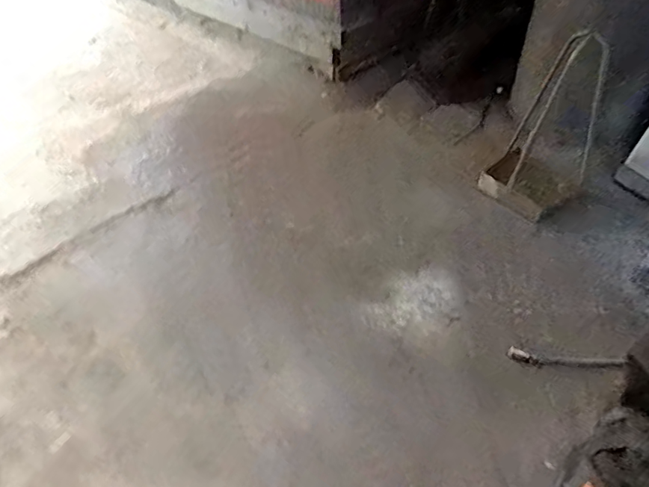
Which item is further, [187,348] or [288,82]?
[288,82]

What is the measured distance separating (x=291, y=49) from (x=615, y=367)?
5.687 ft

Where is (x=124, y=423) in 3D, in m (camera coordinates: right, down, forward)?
(-0.456, 0.411, 1.139)

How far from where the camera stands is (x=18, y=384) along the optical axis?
3.915 feet

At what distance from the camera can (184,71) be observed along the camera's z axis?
226.8 cm

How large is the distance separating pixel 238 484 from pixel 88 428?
0.375 meters

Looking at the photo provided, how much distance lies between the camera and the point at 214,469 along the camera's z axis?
1052 millimetres

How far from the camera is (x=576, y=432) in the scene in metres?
1.069

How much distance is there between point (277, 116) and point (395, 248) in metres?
0.850

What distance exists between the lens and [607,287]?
1.434 metres

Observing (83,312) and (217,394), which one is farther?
(83,312)

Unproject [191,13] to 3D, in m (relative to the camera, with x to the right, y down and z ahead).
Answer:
(-0.688, -1.189, 2.579)

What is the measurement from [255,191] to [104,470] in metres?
0.915

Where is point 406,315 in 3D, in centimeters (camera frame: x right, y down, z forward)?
(21.7, 19.1, 132.7)

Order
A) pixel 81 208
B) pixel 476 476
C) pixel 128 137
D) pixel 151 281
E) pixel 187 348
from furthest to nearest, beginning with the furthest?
1. pixel 128 137
2. pixel 81 208
3. pixel 151 281
4. pixel 187 348
5. pixel 476 476

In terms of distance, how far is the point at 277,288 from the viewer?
135.6 centimetres

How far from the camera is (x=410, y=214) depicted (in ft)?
5.227

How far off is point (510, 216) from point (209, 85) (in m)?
1.308

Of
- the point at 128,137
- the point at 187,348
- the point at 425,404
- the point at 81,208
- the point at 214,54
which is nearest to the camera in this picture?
the point at 425,404

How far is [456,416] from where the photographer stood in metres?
1.129

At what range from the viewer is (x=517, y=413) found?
112.4cm

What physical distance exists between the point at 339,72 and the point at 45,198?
1.194 meters

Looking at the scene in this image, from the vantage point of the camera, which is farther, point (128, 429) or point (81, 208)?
point (81, 208)
